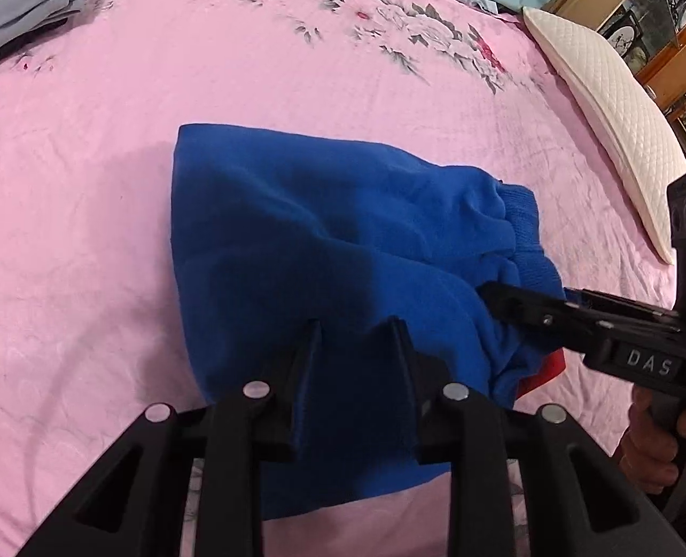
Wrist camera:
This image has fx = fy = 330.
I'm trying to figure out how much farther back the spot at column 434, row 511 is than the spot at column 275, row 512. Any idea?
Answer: The spot at column 434, row 511 sits 48 millimetres further back.
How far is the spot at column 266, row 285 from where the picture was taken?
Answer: It's roughly 125 millimetres from the lens.
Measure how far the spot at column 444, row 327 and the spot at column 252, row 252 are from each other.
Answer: 87 millimetres
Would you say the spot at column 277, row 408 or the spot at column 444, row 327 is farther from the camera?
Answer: The spot at column 444, row 327 is deeper.
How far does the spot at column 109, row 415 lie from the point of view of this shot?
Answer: I'd estimate 127 millimetres.
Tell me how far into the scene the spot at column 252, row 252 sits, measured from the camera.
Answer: Depth: 126 millimetres.
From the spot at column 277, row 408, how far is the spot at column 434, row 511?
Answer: approx 154 millimetres
